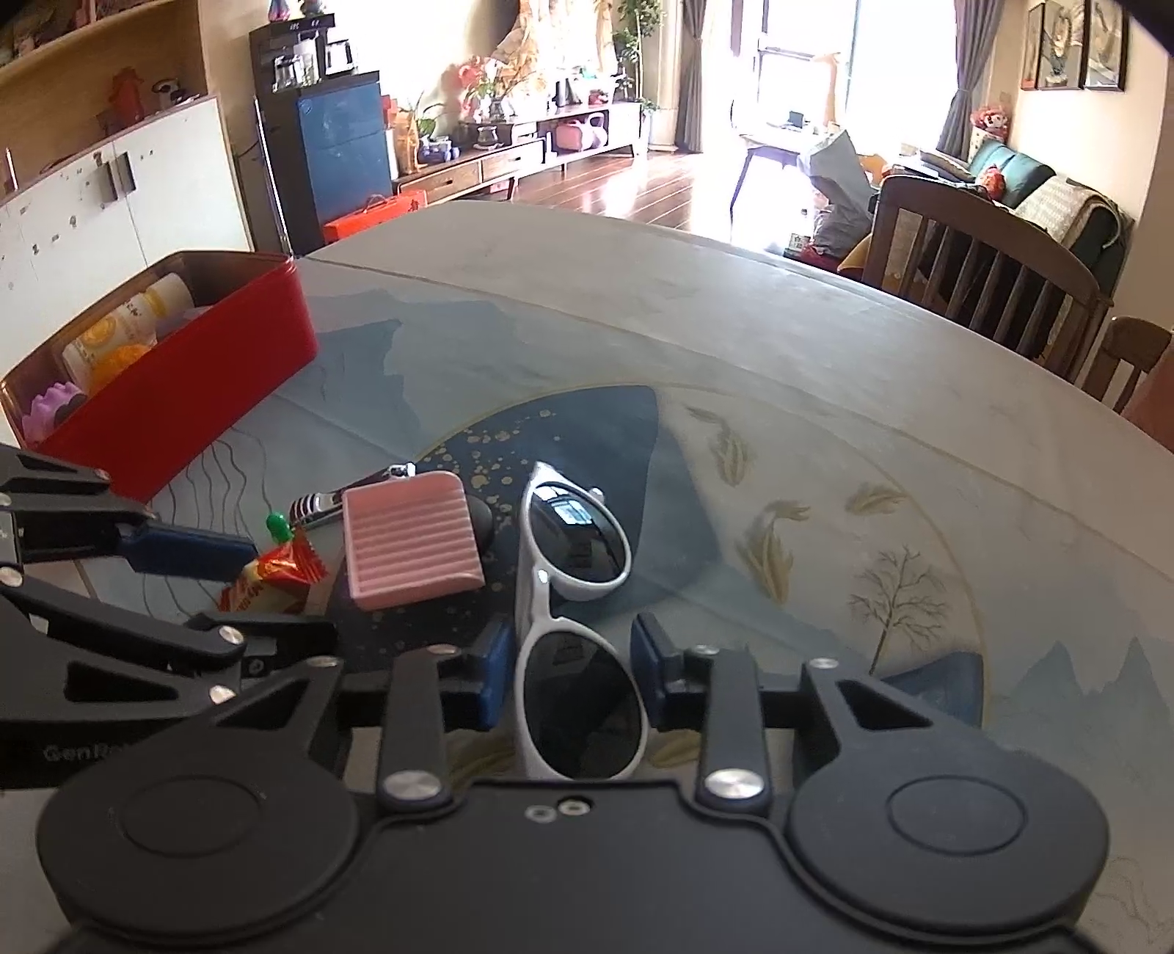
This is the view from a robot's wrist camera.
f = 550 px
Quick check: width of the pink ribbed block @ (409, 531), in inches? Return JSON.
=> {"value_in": 1.7}
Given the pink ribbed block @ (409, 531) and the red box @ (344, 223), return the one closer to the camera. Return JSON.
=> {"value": "pink ribbed block"}
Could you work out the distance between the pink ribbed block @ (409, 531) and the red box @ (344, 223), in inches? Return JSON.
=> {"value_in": 85.3}
